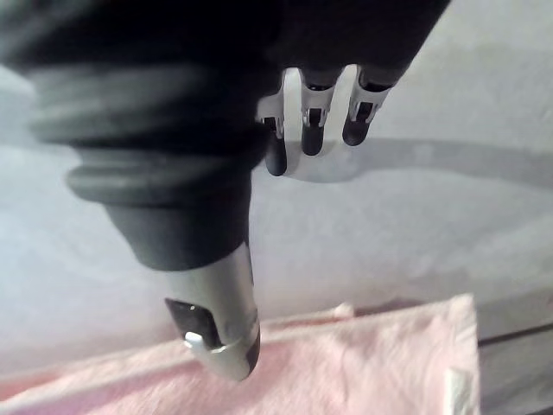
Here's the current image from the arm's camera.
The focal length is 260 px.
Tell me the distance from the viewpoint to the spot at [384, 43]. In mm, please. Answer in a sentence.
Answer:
From the viewpoint of this photo, the spot at [384, 43] is 65 mm away.
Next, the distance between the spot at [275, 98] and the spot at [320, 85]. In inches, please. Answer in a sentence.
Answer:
The direct distance between the spot at [275, 98] and the spot at [320, 85] works out to 0.8 in.
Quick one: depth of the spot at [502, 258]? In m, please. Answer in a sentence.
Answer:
In this image, the depth of the spot at [502, 258] is roughly 0.244 m.
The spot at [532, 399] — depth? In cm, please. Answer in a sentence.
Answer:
The spot at [532, 399] has a depth from the camera of 33.9 cm.
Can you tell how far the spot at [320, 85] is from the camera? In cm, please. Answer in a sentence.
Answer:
Along the camera's viewing axis, the spot at [320, 85] is 11.2 cm out.
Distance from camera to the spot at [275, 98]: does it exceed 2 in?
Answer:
Yes.
